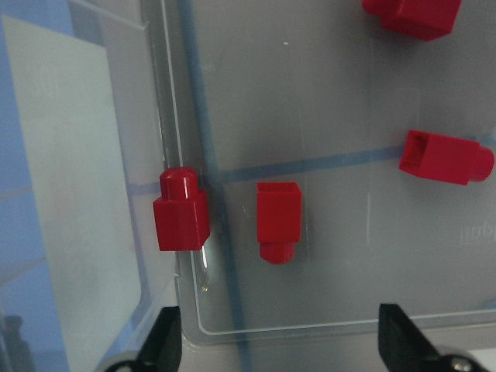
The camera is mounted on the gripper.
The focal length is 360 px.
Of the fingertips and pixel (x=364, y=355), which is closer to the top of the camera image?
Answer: the fingertips
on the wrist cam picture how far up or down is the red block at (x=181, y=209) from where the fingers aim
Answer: 32 millimeters up
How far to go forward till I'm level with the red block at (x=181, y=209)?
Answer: 92 millimeters
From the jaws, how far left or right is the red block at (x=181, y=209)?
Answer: 60 millimeters to the left
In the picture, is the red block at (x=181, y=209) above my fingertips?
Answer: yes
